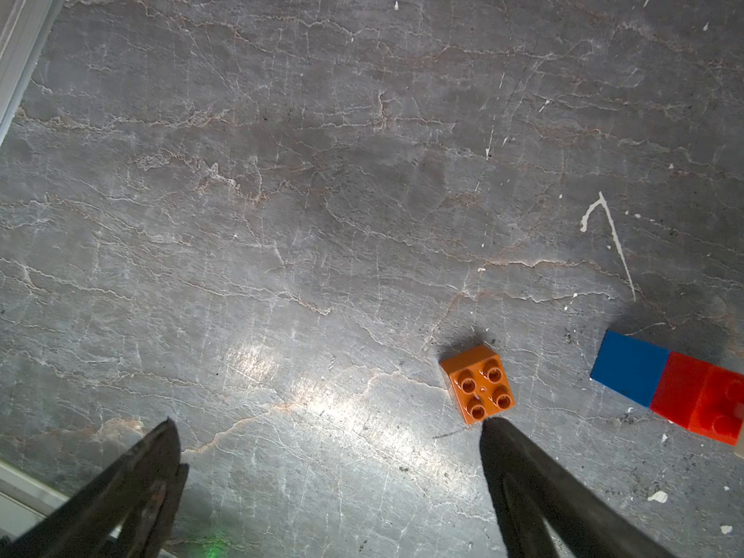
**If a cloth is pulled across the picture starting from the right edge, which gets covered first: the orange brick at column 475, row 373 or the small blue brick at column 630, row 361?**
the small blue brick

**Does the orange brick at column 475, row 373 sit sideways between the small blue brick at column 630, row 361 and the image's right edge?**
no

